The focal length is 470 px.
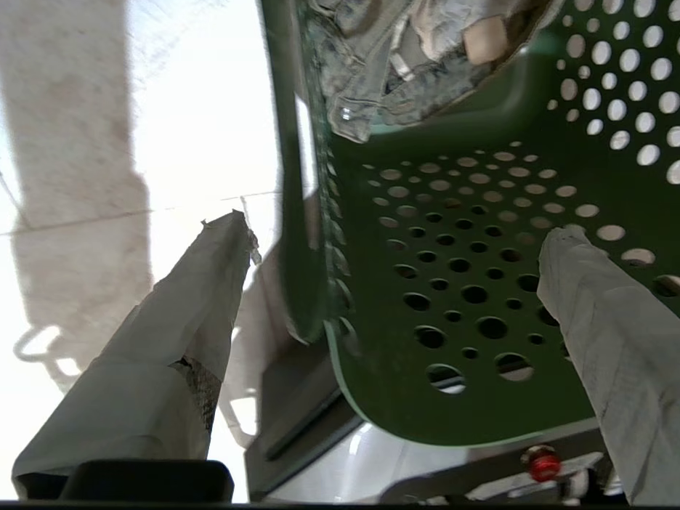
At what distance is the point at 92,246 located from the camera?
1.664ft

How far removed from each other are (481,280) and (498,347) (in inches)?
2.07

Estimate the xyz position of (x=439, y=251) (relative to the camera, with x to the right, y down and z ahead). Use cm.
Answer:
(6.6, -0.2, 30.9)

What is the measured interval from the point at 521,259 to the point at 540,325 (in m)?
0.058

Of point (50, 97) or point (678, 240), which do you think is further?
point (50, 97)

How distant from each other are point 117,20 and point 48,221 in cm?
21.1

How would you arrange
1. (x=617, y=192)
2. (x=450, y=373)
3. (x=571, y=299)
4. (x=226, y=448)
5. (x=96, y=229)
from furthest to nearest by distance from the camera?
(x=226, y=448), (x=96, y=229), (x=617, y=192), (x=450, y=373), (x=571, y=299)

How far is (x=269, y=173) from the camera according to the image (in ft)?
1.665

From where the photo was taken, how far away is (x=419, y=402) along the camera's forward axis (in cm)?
22.1

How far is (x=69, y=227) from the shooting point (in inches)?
19.35

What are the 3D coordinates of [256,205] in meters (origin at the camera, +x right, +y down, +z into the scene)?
(-0.092, -0.054, 0.522)

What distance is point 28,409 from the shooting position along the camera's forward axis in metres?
0.593

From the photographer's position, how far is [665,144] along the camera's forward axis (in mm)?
307

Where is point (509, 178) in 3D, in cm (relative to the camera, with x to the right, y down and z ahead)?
(13.8, -6.3, 38.0)

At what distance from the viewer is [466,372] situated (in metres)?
0.234

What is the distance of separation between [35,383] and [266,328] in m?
0.284

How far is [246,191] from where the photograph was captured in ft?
1.683

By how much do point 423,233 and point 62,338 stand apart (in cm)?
45.7

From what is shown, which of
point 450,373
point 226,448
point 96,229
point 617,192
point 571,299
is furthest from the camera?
point 226,448

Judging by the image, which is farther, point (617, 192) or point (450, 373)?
point (617, 192)

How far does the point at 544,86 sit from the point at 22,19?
44.4 centimetres

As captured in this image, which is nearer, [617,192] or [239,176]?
[617,192]

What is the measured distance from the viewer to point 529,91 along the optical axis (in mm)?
418
